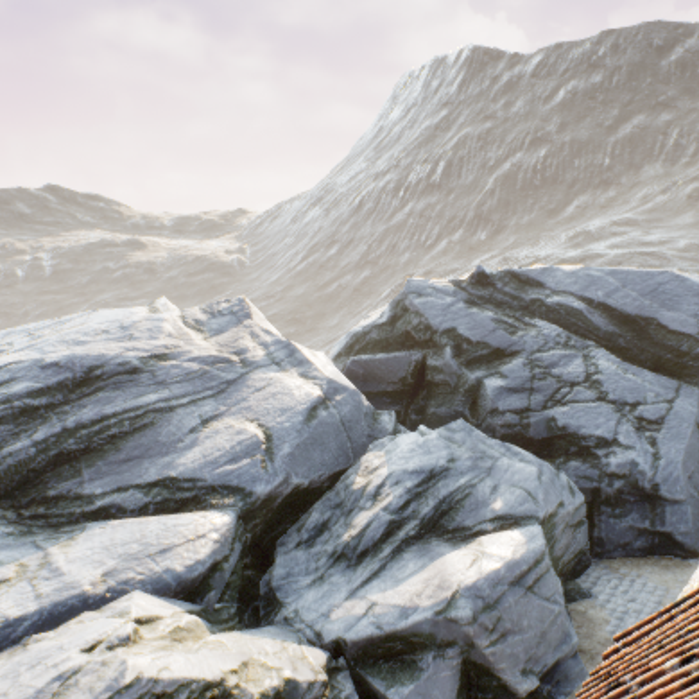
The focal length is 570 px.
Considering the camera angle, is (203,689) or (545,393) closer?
(203,689)

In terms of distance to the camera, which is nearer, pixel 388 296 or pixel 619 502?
pixel 619 502

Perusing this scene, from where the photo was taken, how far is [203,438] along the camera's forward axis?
14727 millimetres

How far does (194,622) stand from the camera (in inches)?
386

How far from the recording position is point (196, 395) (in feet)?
53.3

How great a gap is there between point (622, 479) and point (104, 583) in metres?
11.7

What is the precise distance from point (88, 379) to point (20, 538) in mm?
4682

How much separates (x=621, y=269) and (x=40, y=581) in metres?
19.3

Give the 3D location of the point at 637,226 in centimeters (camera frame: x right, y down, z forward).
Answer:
(3131, -1328, 5795)

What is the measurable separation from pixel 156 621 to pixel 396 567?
450 cm

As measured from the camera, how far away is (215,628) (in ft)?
34.7

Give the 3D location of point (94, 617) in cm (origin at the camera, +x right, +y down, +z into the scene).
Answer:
(-380, 410, 956)

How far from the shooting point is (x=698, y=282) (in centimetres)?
1937

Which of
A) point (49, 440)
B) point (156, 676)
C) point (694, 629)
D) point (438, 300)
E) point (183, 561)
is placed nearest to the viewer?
point (694, 629)

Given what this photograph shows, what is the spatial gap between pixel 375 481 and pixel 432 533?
6.61 feet

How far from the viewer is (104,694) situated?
7169mm

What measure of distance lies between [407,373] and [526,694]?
37.6 feet

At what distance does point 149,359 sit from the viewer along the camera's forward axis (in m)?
17.2

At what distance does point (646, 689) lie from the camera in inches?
194

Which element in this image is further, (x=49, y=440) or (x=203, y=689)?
(x=49, y=440)

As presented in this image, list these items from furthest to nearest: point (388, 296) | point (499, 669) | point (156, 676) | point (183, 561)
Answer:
1. point (388, 296)
2. point (183, 561)
3. point (499, 669)
4. point (156, 676)

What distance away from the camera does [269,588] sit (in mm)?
12606

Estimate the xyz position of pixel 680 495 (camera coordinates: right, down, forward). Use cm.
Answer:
(835, 369, 1343)
